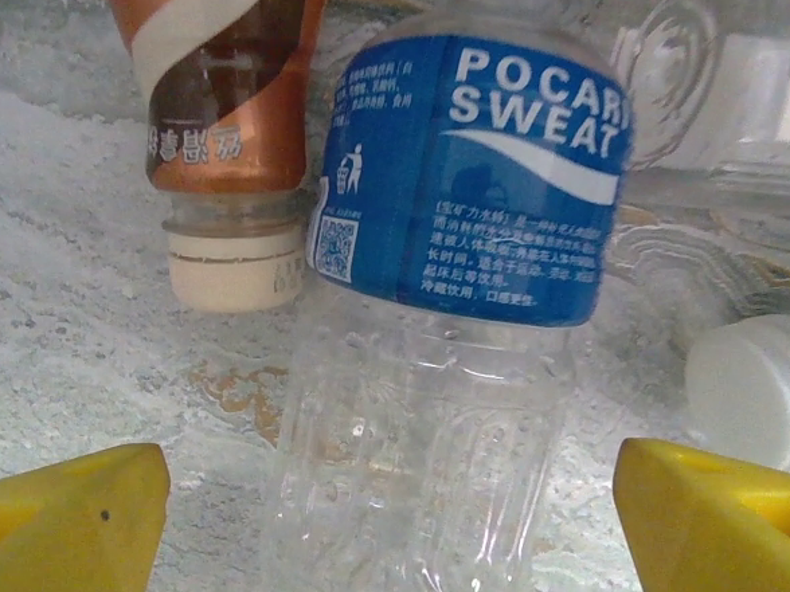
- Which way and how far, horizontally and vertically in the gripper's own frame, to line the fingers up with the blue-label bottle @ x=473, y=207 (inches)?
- 0.6 inches to the right, then 1.7 inches up
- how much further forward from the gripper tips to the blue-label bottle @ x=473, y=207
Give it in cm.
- roughly 1.9 centimetres
